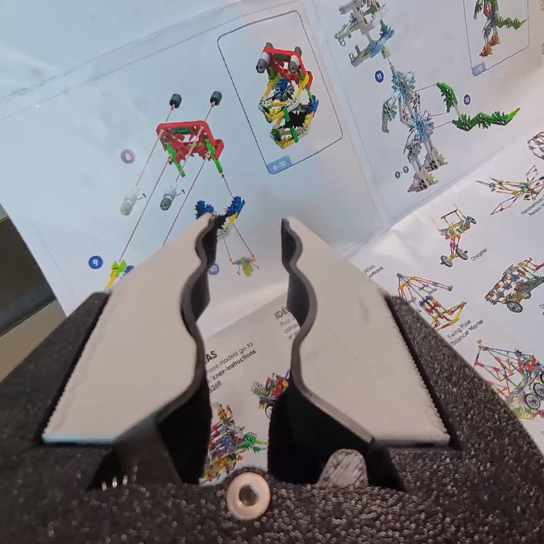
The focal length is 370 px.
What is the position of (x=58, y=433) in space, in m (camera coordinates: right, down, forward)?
(-0.037, 0.027, 0.063)

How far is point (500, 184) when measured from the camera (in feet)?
0.827

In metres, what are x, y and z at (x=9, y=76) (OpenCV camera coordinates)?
(-0.113, -0.084, 0.152)

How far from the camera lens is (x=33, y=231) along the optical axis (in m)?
0.174

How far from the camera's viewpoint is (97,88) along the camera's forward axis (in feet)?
0.539

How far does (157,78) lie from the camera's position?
0.172 meters

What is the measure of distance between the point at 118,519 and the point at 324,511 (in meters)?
0.028

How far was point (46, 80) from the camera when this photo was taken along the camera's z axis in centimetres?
15.7

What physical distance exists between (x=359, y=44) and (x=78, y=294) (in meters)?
0.206

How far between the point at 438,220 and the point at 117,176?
0.195 metres

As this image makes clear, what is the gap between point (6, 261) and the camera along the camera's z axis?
290 mm

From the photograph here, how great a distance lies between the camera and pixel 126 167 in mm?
179

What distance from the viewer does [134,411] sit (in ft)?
0.220

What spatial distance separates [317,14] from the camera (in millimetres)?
197

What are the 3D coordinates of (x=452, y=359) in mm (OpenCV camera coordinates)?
(37, 18, 81)
